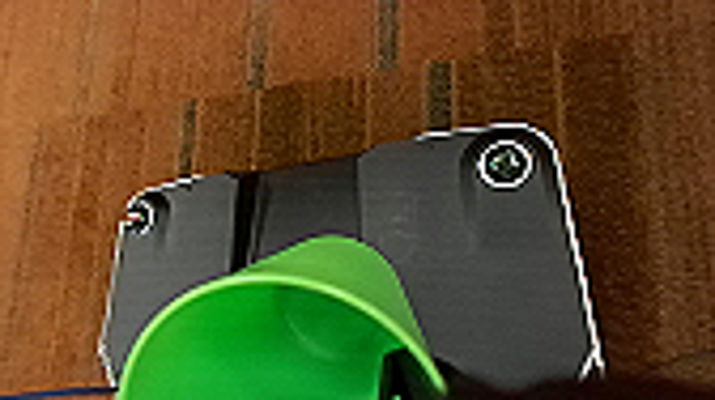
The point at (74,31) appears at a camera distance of 119.6 centimeters.
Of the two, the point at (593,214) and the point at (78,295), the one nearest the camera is the point at (593,214).
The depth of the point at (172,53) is 102.8 centimeters.
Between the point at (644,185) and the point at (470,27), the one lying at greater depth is the point at (470,27).
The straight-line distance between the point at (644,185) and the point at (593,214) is 8.7 centimeters.
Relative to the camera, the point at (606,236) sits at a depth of 61.4 centimeters.
